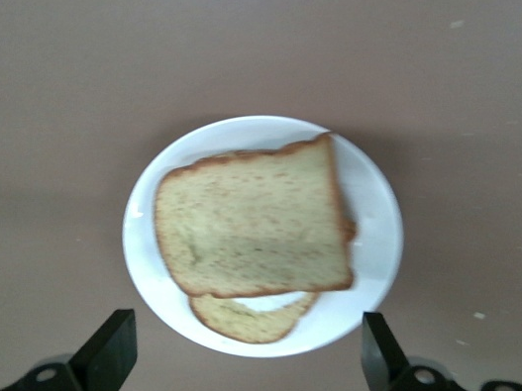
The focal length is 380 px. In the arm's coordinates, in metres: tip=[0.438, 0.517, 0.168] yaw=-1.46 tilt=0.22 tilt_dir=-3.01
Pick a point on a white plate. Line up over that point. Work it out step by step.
White plate: pixel (379, 239)
Going straight down, the gripper lands at: (259, 212)
Offset right in the image ≈ 0.096 m
Offset up in the image ≈ -0.038 m
Image right, in the arm's axes = (cos(yaw), sin(yaw)) = (cos(-1.46), sin(-1.46)) = (0.111, -0.994)
Image up, in the arm's axes = (-sin(yaw), cos(yaw)) = (0.994, 0.111)
Move = offset right × image right + offset up × image up = 0.096 × (0.111, -0.994) + (-0.038) × (0.994, 0.111) = (-0.027, -0.100) m
Target = tip + move = (0.438, 0.517) + (-0.027, -0.100) = (0.411, 0.417) m
Distance to move = √((-0.027)² + (-0.100)²) = 0.104 m
Already lined up (within 0.02 m)? 0.104 ≥ 0.02, so no
